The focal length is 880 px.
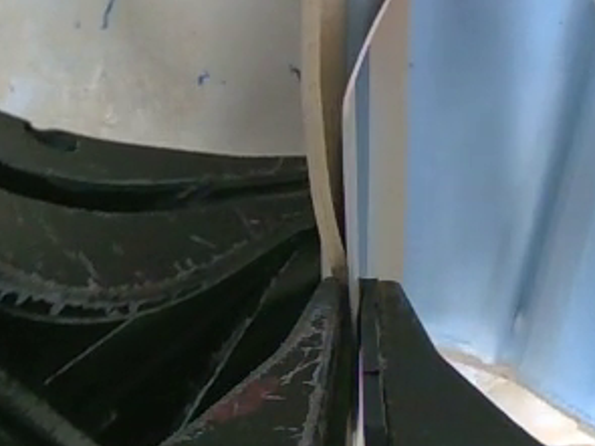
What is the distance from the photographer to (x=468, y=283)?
0.185m

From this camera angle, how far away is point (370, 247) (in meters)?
0.159

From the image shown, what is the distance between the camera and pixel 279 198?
0.159 meters

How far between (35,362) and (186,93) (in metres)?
0.111

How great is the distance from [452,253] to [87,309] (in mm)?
94

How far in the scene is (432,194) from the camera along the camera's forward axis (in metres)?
0.177

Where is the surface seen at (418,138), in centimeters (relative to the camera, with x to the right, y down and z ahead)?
(2.5, -1.7, 17.5)

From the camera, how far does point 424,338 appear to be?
11.4 centimetres

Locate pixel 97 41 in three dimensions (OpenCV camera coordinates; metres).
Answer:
(-0.047, -0.043, 0.211)

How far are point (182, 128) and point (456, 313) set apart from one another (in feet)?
0.255

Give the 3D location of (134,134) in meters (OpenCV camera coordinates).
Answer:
(-0.039, -0.022, 0.214)

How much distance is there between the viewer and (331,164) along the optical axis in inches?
6.19

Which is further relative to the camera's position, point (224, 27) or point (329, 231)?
point (224, 27)

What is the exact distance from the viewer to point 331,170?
0.157 metres

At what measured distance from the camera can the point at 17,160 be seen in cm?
12.0

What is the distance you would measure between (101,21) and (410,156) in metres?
0.084

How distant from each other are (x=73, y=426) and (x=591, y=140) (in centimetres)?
11.1

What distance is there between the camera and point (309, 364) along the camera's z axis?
0.340ft

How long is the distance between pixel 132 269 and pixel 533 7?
3.80 inches
